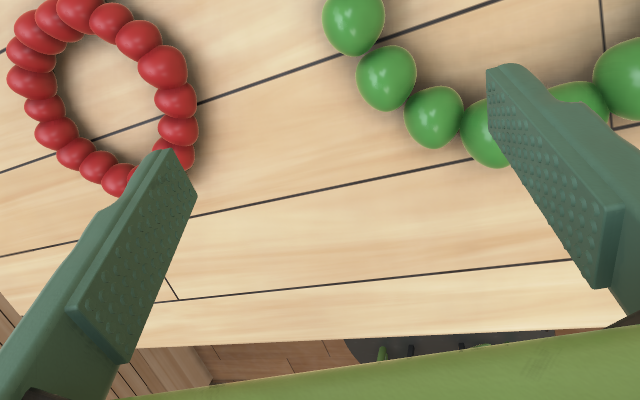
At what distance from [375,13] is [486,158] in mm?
101

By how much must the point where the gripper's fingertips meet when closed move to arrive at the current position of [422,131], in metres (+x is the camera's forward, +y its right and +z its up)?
(0.102, 0.057, 0.019)

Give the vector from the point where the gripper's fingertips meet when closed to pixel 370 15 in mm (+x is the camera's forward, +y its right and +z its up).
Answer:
(86, 25, 79)

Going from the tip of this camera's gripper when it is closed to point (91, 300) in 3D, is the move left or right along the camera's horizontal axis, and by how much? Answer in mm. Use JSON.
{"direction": "left", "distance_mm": 53}

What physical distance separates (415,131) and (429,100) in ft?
0.063

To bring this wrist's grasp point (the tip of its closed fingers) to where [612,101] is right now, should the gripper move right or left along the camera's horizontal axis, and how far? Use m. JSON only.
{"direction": "right", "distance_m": 0.145}

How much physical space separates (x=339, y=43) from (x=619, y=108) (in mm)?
147

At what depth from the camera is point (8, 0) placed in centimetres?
32.5

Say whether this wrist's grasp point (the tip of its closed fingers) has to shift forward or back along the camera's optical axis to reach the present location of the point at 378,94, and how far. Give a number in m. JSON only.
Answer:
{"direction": "forward", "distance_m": 0.097}

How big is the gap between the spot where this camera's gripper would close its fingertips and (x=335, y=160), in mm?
167

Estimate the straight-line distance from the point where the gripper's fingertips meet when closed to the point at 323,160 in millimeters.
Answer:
170

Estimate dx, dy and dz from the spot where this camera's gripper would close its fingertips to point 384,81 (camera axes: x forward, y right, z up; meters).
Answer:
(0.093, 0.033, 0.045)

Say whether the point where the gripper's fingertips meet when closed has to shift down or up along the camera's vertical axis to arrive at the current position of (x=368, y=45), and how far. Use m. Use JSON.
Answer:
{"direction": "up", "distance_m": 0.066}

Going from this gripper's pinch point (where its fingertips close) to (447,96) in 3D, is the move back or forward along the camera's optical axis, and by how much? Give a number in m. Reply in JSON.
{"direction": "forward", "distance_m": 0.099}

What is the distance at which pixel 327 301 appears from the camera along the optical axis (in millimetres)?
385

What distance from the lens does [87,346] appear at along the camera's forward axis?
0.096 metres

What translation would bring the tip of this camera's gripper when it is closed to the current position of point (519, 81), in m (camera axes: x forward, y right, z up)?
(-0.028, 0.052, 0.012)

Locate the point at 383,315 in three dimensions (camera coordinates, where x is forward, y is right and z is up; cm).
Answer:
(37.4, 5.5, -10.1)

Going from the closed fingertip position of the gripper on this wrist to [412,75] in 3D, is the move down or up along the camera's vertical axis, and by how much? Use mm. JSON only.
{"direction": "up", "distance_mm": 51}

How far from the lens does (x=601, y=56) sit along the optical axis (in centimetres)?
22.0
